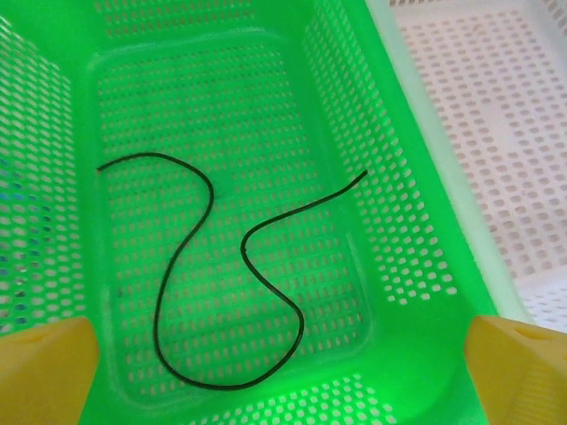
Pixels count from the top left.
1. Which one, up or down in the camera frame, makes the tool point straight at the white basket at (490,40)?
up
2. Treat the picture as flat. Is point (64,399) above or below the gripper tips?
below
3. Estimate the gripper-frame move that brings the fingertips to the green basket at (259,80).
left: 1.6 centimeters, up: 2.7 centimeters and forward: 27.4 centimeters
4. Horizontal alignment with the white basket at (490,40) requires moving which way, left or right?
right
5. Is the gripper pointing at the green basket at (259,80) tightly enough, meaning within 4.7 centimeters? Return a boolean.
true
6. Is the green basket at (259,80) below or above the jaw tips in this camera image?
above
